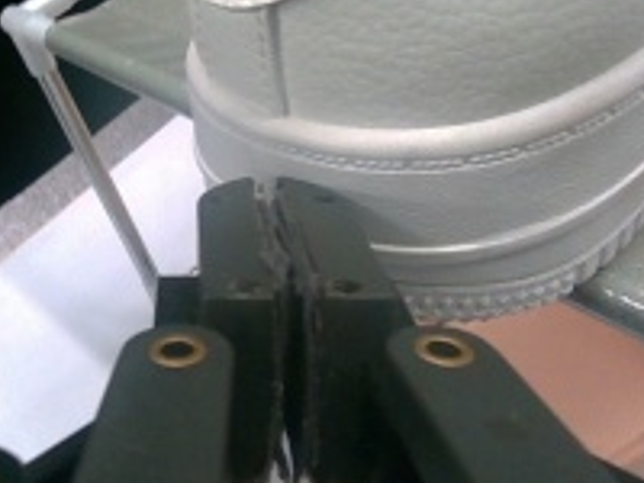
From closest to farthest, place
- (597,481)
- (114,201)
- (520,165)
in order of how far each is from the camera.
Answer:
1. (597,481)
2. (520,165)
3. (114,201)

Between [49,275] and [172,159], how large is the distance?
0.116 meters

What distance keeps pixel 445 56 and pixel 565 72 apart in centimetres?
1.9

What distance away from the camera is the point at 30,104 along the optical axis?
1161 mm

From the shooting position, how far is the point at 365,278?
8.4 cm

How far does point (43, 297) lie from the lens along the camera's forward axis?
0.416 meters

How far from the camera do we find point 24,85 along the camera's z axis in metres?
1.141

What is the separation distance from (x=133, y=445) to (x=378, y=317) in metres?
0.033

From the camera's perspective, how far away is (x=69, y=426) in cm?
35.3

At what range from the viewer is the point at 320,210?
3.85 inches

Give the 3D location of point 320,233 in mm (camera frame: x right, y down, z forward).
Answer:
(-1, -1, 92)

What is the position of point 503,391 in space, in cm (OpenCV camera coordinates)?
(1.6, 1.4, 6.8)

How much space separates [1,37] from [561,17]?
3.849ft

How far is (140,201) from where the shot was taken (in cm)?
45.6

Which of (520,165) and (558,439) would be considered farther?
(520,165)

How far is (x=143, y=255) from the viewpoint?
1.151 feet

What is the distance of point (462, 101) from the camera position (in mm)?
102

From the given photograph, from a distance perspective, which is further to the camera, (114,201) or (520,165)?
(114,201)

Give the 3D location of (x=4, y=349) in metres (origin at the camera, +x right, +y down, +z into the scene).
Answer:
(-0.188, 0.065, 0.396)

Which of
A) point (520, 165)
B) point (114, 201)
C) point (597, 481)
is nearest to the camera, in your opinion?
point (597, 481)

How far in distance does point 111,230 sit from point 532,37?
38.2 cm

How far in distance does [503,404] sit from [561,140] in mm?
41
